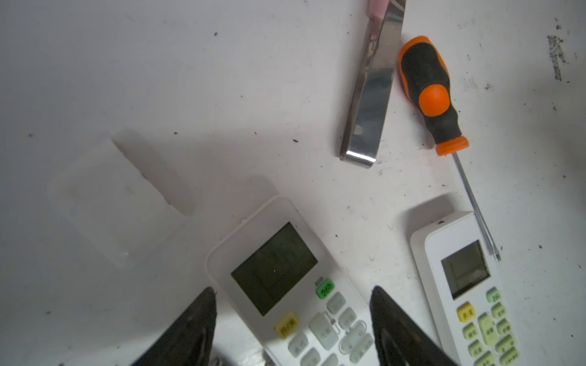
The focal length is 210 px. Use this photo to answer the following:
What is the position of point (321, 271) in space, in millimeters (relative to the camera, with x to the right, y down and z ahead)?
(16, 48, 114)

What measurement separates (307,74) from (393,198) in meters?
0.100

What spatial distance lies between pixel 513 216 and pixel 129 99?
0.942 ft

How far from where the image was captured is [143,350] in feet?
0.341

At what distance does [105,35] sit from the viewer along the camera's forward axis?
113 millimetres

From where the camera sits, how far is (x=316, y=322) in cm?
11.0

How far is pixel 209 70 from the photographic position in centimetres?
12.4

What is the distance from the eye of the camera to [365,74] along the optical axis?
135 millimetres

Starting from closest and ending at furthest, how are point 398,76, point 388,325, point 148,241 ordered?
point 388,325
point 148,241
point 398,76

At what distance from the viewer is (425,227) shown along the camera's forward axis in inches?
5.56

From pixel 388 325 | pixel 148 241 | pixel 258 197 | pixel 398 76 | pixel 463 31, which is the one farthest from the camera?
pixel 463 31

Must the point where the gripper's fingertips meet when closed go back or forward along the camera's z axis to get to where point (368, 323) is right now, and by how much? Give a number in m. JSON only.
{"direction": "forward", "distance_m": 0.023}

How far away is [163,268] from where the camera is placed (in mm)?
110

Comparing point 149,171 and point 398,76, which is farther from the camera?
point 398,76

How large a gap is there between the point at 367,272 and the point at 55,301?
16.7 cm

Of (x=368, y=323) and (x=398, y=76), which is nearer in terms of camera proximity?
(x=368, y=323)

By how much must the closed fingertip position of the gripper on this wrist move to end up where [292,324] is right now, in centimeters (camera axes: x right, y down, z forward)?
(0.1, 2.0, 1.3)

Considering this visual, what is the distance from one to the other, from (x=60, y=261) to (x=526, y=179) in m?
0.328

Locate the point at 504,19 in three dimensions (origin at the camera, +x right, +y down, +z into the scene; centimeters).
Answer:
(20.1, -14.0, 19.3)

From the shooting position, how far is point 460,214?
0.469 ft

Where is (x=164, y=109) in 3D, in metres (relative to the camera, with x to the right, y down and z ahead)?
(-0.072, -0.037, 0.117)

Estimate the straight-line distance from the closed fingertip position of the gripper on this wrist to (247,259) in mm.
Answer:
27

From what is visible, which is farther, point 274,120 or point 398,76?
point 398,76

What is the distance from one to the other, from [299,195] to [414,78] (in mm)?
109

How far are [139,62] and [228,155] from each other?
6.9 centimetres

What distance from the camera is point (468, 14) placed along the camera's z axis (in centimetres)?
18.2

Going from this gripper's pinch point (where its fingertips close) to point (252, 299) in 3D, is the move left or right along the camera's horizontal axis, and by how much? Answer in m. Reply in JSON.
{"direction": "left", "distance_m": 0.019}
